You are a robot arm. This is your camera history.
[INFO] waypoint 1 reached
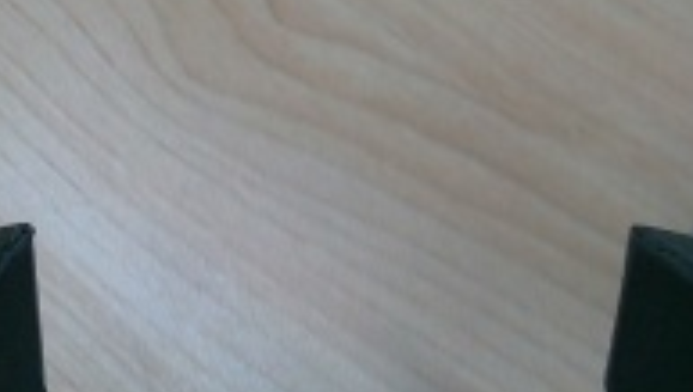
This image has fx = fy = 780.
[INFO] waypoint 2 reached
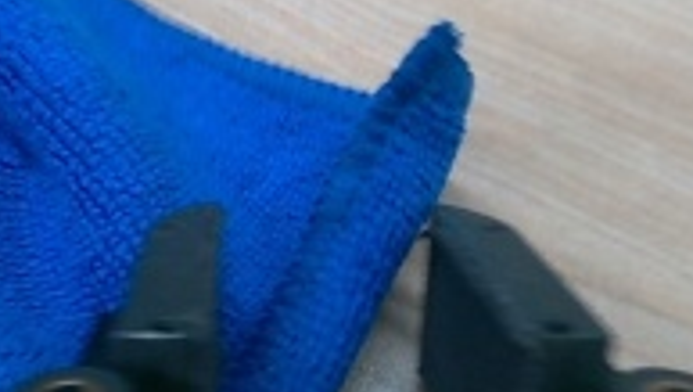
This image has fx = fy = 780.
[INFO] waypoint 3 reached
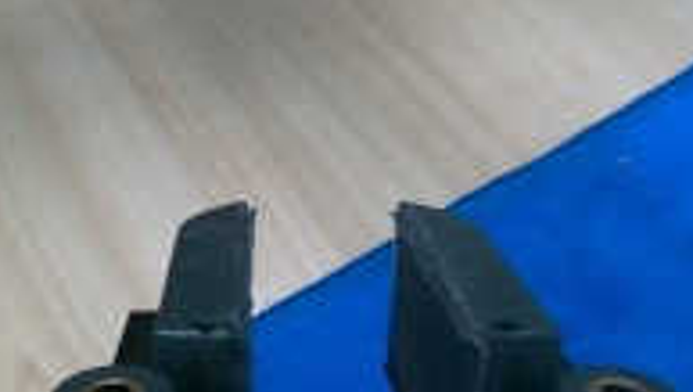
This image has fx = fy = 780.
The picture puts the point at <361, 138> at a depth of 21.4 cm.
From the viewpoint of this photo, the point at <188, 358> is 7.2 cm away.
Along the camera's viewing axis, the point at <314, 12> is 24.6 cm out.
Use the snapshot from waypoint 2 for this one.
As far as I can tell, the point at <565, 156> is 13.5 cm from the camera.
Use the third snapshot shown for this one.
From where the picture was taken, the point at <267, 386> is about 16.8 cm away.
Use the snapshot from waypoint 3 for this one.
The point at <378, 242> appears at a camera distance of 19.2 cm.
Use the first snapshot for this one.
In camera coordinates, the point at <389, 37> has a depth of 17.7 cm.
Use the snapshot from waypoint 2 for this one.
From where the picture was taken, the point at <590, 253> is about 12.6 cm away.
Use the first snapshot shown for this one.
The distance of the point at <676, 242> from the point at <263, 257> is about 7.4 cm.
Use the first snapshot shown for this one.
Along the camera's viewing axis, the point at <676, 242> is 9.3 cm out.
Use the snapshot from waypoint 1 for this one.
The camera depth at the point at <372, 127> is 16.3 cm.
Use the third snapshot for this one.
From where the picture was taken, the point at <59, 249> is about 18.8 cm away.
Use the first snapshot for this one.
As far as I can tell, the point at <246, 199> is 15.1 cm from the camera.
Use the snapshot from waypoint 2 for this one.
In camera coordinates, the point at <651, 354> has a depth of 11.7 cm.
